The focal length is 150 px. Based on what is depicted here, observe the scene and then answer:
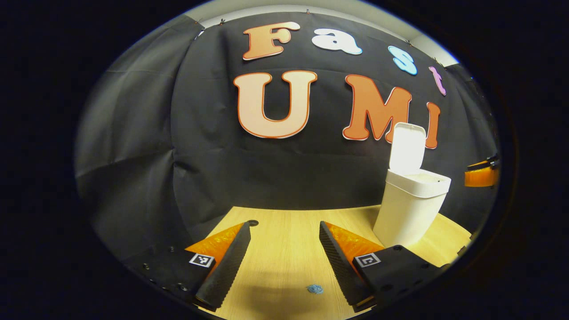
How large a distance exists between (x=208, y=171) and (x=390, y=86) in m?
0.95

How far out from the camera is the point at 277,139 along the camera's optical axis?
596 millimetres

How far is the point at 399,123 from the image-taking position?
36.3 cm

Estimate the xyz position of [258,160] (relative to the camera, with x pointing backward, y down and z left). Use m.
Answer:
(-0.644, -0.013, 0.116)

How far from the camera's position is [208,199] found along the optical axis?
64.5 cm

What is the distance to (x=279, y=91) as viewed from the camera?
1.747ft

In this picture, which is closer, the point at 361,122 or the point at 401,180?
the point at 401,180

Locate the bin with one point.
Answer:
[409, 209]

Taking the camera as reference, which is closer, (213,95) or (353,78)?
(353,78)

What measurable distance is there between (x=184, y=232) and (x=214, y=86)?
85.6cm

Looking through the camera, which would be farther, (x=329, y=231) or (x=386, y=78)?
(x=386, y=78)

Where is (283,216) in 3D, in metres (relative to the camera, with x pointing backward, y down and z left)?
(-0.643, 0.296, -0.002)

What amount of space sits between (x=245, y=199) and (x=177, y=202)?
14.38 inches

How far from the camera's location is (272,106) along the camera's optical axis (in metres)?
0.56

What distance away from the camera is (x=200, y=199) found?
0.61m

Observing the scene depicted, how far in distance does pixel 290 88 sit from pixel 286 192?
1.766 ft

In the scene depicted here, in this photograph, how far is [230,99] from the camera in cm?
61.8

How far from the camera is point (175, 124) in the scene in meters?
0.47
